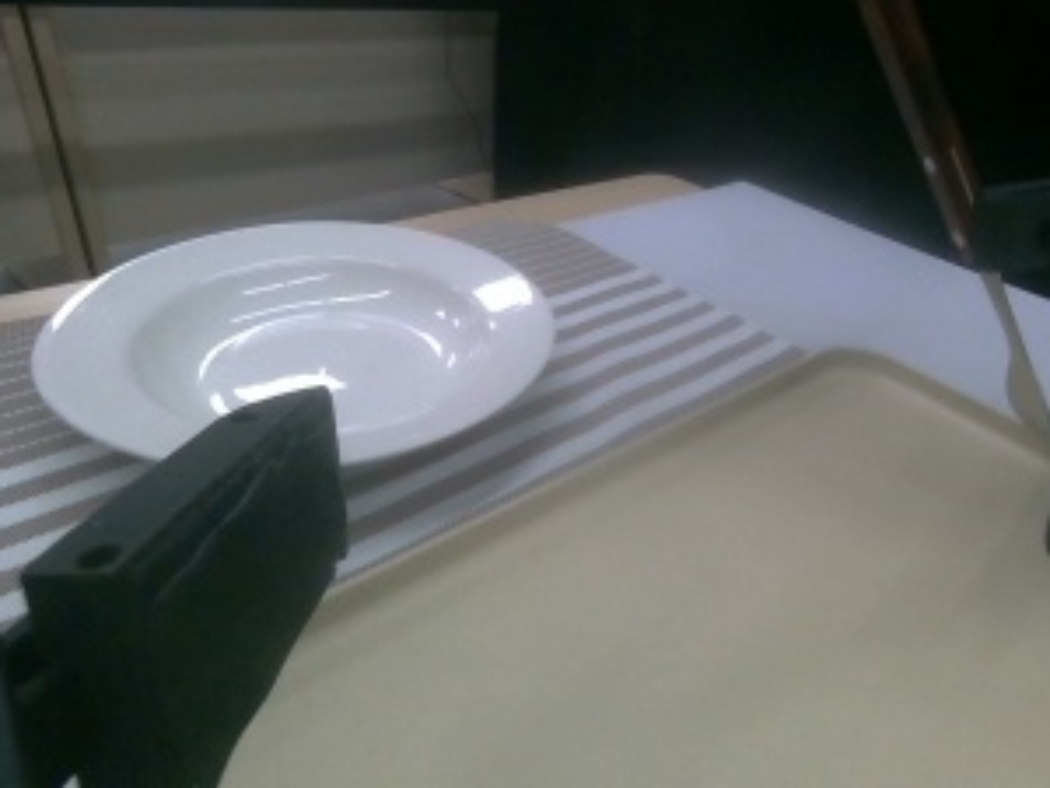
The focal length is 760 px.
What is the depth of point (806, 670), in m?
0.251
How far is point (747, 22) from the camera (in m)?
1.089
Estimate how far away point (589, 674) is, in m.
0.241
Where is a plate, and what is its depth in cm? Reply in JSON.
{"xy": [383, 313], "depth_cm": 40.4}
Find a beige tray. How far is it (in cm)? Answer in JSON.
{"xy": [771, 607], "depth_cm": 27.2}
